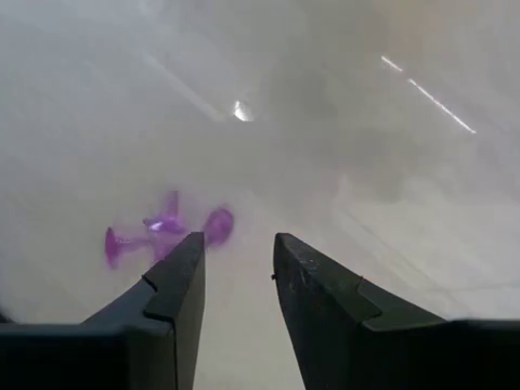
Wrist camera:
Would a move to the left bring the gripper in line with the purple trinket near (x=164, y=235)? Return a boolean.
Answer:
True
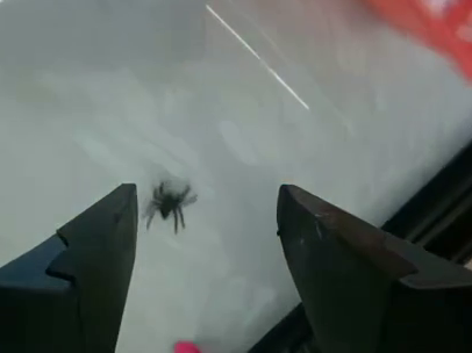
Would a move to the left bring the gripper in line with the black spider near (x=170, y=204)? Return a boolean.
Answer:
True
